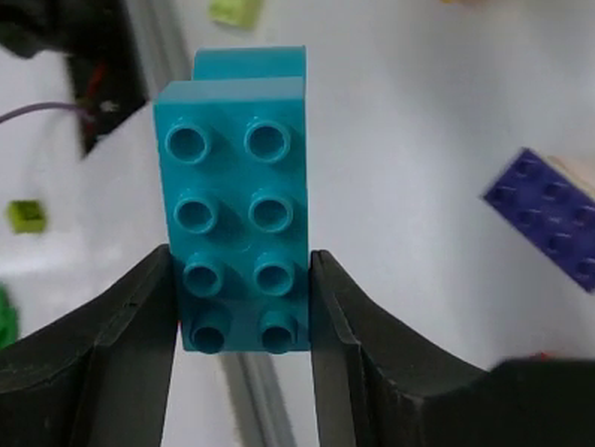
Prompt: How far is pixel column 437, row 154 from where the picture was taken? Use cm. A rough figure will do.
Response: 35 centimetres

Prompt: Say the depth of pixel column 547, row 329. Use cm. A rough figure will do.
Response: 31 centimetres

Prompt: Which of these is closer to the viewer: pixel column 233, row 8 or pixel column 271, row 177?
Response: pixel column 271, row 177

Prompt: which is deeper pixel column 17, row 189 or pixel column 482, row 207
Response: pixel column 17, row 189

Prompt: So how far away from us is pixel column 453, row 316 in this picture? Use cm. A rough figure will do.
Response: 34 centimetres

